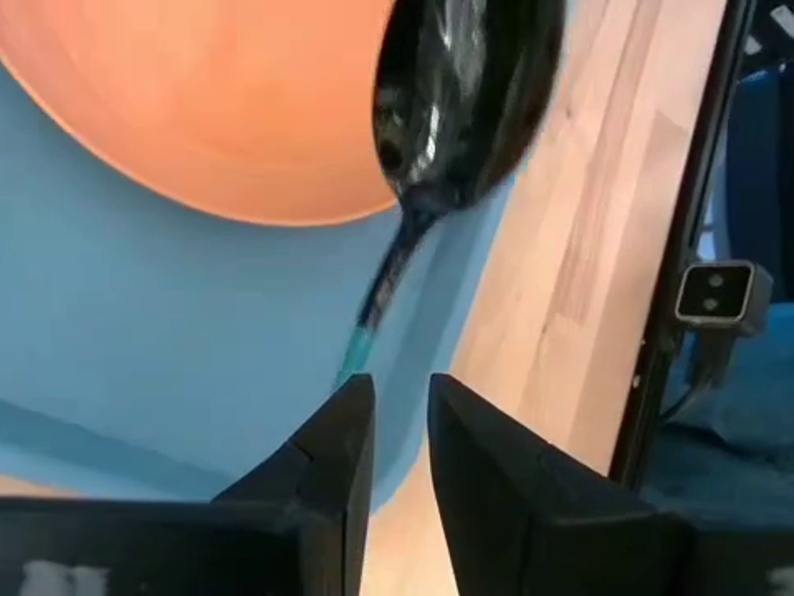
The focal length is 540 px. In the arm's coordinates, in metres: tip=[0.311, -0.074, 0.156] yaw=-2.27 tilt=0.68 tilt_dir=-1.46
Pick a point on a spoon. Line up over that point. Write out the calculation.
Spoon: pixel (468, 57)
Spot straight below the gripper: (206, 381)
Offset right in the picture ≈ 0.012 m
Offset up in the picture ≈ 0.071 m
Picture right, in the arm's axes = (cos(yaw), sin(yaw)) = (cos(-2.27), sin(-2.27)) = (-0.644, -0.765)
Picture up, in the arm's axes = (-sin(yaw), cos(yaw)) = (0.765, -0.644)
Move = offset right * picture right + offset up * picture up = 0.012 * (-0.644, -0.765) + 0.071 * (0.765, -0.644) = (0.047, -0.055) m
New position = tip + move = (0.311, -0.074) + (0.047, -0.055) = (0.358, -0.129) m
Distance to move = sqrt(0.047^2 + (-0.055)^2) = 0.072 m
Lined up to begin with (within 0.02 m)? 0.072 >= 0.02, so no
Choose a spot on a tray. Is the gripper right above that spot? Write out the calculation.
Tray: pixel (80, 336)
Spot straight below the gripper: (206, 381)
Offset right in the picture ≈ -0.052 m
Offset up in the picture ≈ 0.019 m
Picture right, in the arm's axes = (cos(yaw), sin(yaw)) = (cos(-2.27), sin(-2.27)) = (-0.644, -0.765)
Picture up, in the arm's axes = (-sin(yaw), cos(yaw)) = (0.765, -0.644)
Move = offset right * picture right + offset up * picture up = -0.052 * (-0.644, -0.765) + 0.019 * (0.765, -0.644) = (0.048, 0.028) m
New position = tip + move = (0.311, -0.074) + (0.048, 0.028) = (0.359, -0.046) m
Distance to move = sqrt(0.048^2 + 0.028^2) = 0.056 m
Lined up (within 0.02 m)? 0.056 >= 0.02, so no
